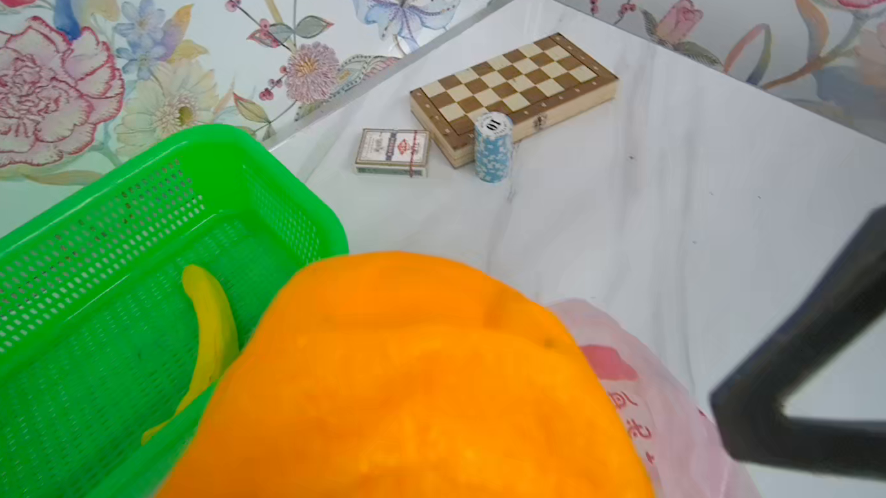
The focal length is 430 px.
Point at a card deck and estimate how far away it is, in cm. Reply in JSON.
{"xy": [392, 153], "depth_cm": 52.8}
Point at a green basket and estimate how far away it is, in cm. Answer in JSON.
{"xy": [14, 246], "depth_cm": 39.3}
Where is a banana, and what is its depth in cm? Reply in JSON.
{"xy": [213, 333], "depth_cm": 38.6}
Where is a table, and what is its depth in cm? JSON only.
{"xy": [685, 219], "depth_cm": 45.6}
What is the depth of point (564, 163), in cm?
51.6
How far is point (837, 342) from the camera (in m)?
0.105
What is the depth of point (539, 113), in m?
0.529
